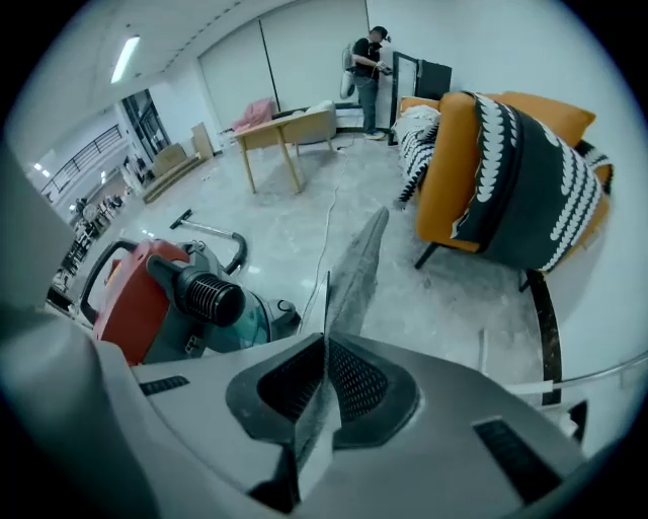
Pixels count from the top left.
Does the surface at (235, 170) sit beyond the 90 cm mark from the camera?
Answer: Yes.
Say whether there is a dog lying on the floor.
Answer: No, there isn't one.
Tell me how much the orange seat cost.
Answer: The photo can't show its price.
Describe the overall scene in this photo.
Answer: A wide fisheye view shows a bright indoor space with pale walls and a shiny light floor. Orange seating draped with a dark patterned throw is on the right, and a red and grey machine that looks like a vacuum cleaner is on the left. A person stands near the far wall, close to a light wooden table, and parts of the gripper fill the bottom of the view.
